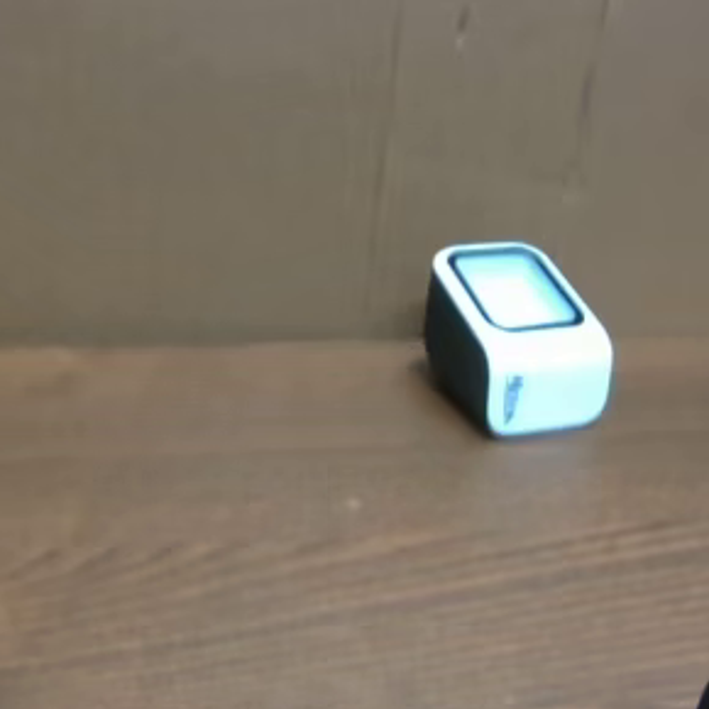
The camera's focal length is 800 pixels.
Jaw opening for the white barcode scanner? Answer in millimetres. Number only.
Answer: 114
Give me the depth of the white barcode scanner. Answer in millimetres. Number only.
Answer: 488
